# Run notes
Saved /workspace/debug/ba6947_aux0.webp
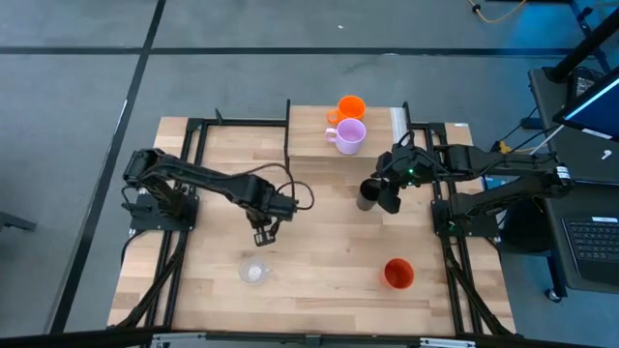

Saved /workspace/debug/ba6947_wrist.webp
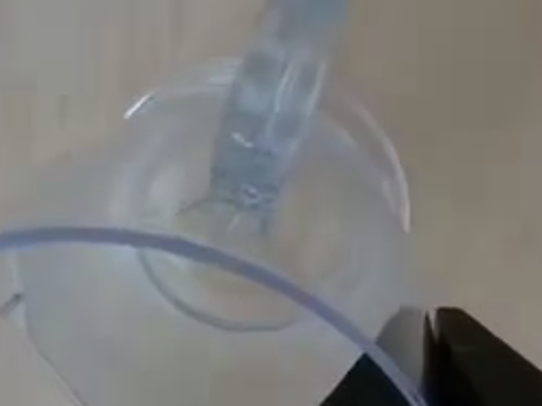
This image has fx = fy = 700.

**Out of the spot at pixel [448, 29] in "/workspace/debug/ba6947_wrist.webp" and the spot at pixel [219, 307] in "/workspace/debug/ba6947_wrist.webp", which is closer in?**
the spot at pixel [448, 29] in "/workspace/debug/ba6947_wrist.webp"

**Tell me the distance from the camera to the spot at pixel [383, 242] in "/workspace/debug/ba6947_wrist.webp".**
20.2 centimetres

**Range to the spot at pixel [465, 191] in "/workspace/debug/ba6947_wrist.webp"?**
19.3 centimetres

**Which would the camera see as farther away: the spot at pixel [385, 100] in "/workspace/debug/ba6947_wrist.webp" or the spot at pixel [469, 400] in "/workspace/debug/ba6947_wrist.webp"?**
the spot at pixel [385, 100] in "/workspace/debug/ba6947_wrist.webp"

